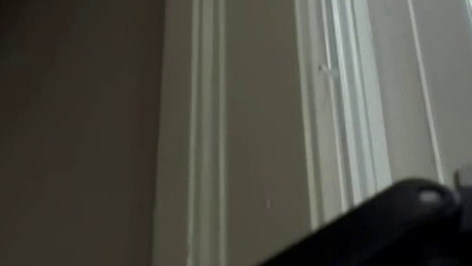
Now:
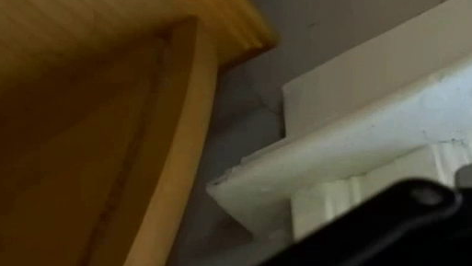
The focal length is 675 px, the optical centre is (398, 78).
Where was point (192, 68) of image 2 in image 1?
out of view
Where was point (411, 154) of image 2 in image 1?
out of view
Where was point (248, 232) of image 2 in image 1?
out of view
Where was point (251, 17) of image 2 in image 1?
out of view
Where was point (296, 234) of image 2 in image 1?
out of view
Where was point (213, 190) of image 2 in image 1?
out of view
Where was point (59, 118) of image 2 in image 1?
out of view
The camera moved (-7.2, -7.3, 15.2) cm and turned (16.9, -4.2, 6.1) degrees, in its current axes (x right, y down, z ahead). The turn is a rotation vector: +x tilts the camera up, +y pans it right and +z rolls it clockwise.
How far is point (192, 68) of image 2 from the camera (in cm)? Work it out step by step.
Same point in image 1: out of view, so can't triangulate
Estimated depth ≈ 33.1 cm
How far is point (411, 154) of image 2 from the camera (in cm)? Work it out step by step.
Same point in image 1: out of view, so can't triangulate
Estimated depth ≈ 33.8 cm
